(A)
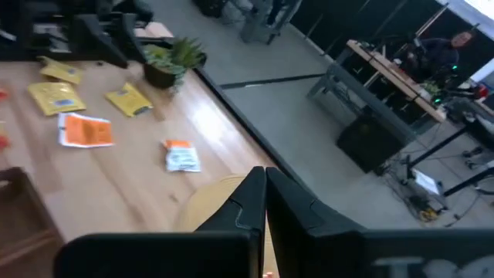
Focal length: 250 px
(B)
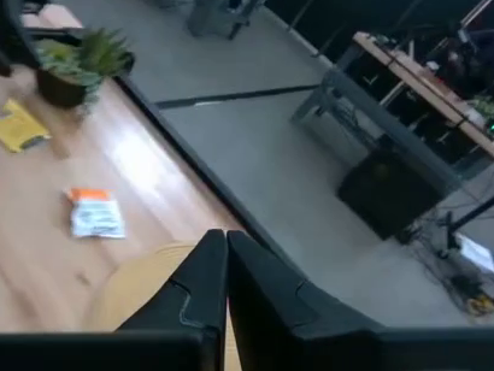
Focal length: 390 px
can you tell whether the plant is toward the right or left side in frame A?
left
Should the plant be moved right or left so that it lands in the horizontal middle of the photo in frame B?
right
